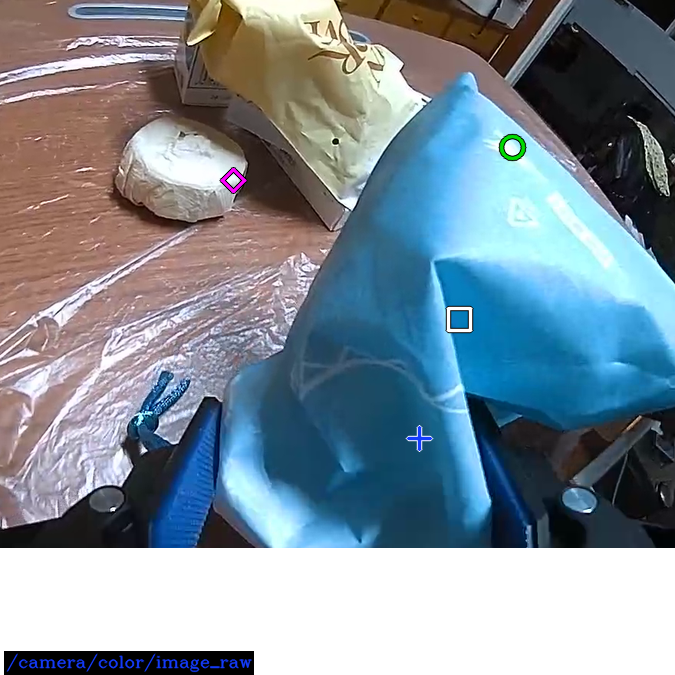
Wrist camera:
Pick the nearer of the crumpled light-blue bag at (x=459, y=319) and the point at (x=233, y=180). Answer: crumpled light-blue bag at (x=459, y=319)
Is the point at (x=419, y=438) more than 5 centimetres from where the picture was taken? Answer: yes
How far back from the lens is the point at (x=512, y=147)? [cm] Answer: 8.5
